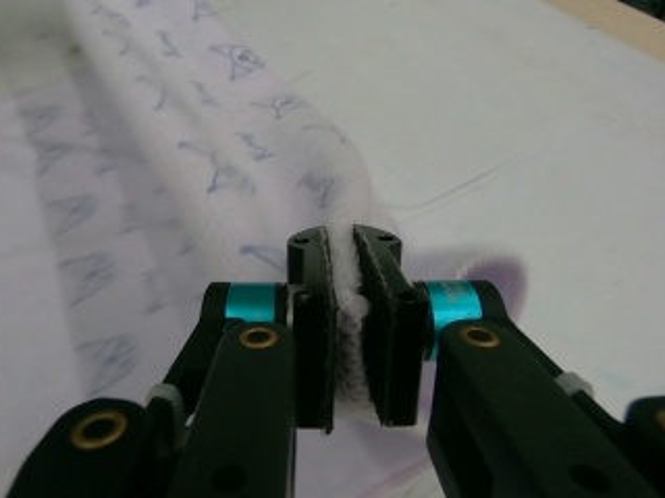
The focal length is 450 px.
distance camera pixel [387, 50]
A: 2in
B: 4in
C: 7in
D: 13in
Answer:
D
What's the distance to pixel [530, 316] from the camera position?
A: 17in
B: 8in
Answer:
B
Can you estimate how far pixel [242, 472] is from pixel [530, 316]?
A: 5in
B: 3in
C: 8in
D: 2in
Answer:
C
Now find how far pixel [447, 243] is from pixel [362, 345].
A: 28in
B: 17in
C: 6in
D: 10in
Answer:
C
